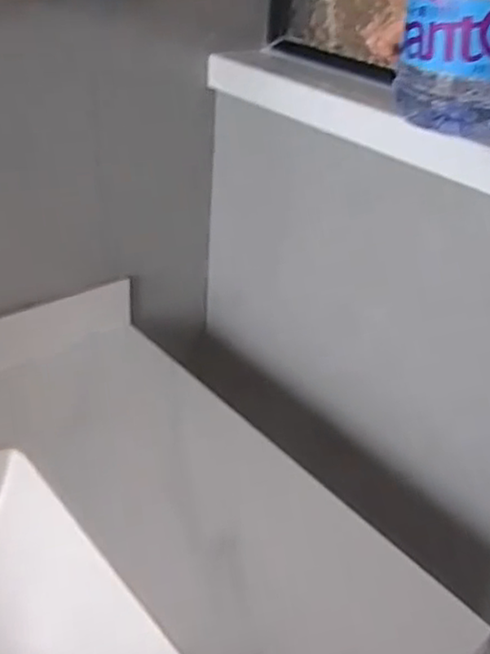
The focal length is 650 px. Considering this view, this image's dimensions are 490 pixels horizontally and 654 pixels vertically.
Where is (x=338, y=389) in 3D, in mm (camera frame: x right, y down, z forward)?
(108, 70, 743)

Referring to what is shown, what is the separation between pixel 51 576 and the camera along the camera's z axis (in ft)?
1.78

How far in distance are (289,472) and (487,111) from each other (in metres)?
0.35

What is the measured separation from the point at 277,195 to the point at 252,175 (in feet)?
0.14

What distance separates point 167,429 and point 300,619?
0.22 m

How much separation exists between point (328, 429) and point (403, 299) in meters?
0.21

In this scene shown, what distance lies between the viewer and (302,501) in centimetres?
57.2

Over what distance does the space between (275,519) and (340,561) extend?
6.4 centimetres

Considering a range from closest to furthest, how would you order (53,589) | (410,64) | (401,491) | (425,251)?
(410,64) < (53,589) < (425,251) < (401,491)

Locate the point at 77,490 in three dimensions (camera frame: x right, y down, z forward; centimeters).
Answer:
(-14.1, 13.7, 58.5)

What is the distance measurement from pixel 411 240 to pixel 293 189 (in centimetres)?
15.3

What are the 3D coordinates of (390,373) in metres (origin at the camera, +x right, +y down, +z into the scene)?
(0.152, 0.048, 0.674)

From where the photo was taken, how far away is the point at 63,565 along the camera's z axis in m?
0.54

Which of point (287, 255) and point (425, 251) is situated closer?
point (425, 251)

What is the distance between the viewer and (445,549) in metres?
0.68

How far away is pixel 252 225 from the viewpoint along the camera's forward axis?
0.76 metres

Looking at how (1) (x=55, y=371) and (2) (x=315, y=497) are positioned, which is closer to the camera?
(2) (x=315, y=497)

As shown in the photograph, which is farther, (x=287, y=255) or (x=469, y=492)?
(x=287, y=255)

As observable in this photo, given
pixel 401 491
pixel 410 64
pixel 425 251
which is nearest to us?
pixel 410 64

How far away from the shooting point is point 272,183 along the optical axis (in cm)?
71.3

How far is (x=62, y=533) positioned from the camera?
1.828ft

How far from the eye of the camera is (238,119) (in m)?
0.71

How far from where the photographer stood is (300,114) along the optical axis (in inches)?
23.85
